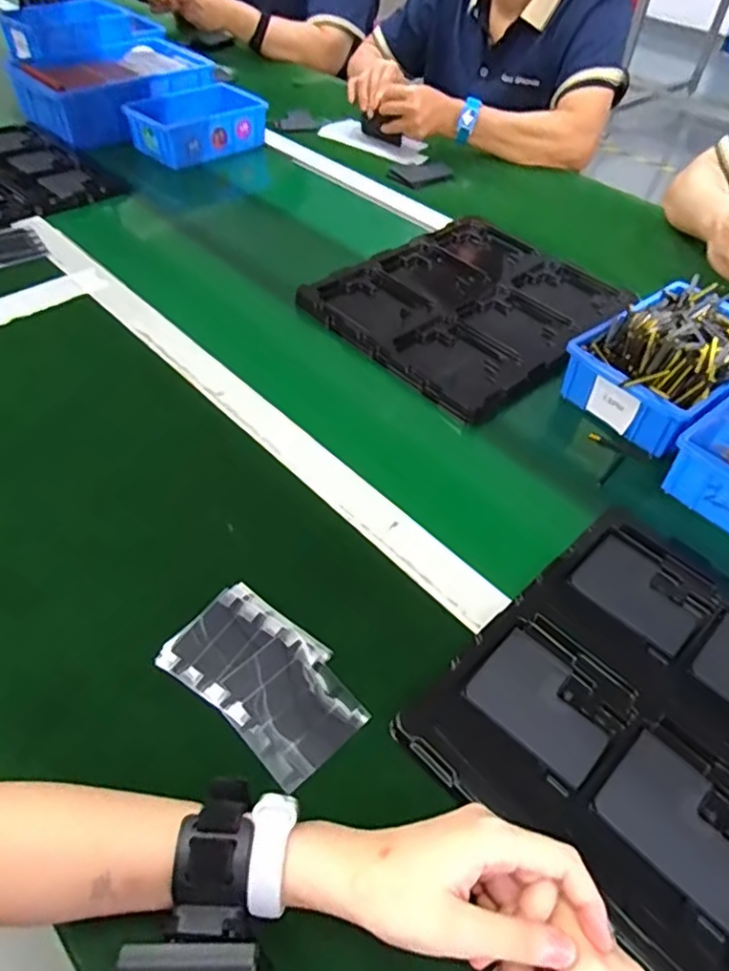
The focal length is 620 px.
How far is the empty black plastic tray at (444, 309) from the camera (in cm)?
74.1
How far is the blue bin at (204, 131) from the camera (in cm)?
101.3
